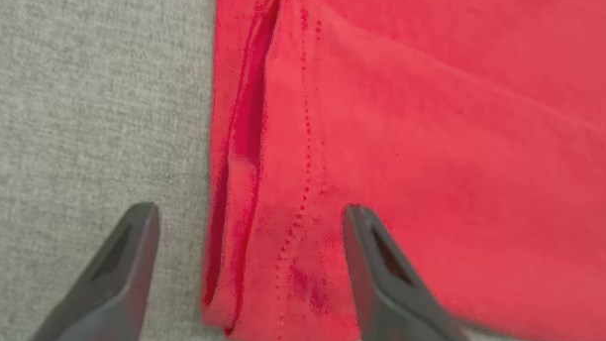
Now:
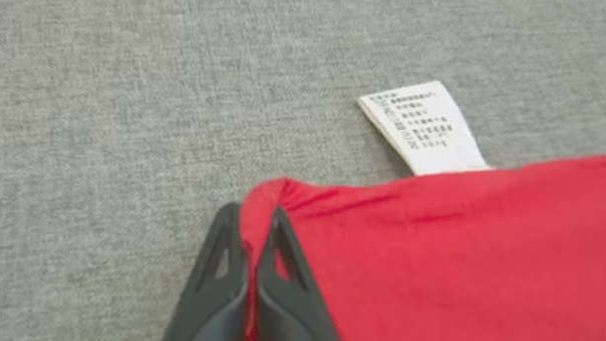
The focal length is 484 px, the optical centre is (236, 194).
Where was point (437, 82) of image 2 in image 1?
out of view
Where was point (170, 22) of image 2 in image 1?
out of view
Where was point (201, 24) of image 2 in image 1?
out of view
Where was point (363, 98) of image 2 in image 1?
out of view
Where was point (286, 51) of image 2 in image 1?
out of view
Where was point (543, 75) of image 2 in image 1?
out of view
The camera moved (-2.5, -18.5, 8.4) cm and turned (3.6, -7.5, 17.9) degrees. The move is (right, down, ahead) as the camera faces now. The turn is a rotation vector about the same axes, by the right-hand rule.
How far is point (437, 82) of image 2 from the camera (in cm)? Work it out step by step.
In image 1: out of view, so can't triangulate
Depth ≈ 13.6 cm
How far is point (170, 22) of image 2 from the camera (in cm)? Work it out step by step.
In image 1: out of view, so can't triangulate
Depth ≈ 13.7 cm
